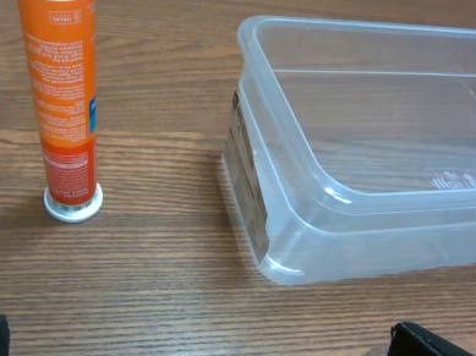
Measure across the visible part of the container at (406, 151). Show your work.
Real size ~ 14.9 cm
Edges: (405, 25), (405, 270)
Apparent size = 270 - 25 = 245 px
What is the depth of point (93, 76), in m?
0.169
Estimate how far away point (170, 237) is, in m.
0.242
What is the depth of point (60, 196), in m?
0.220
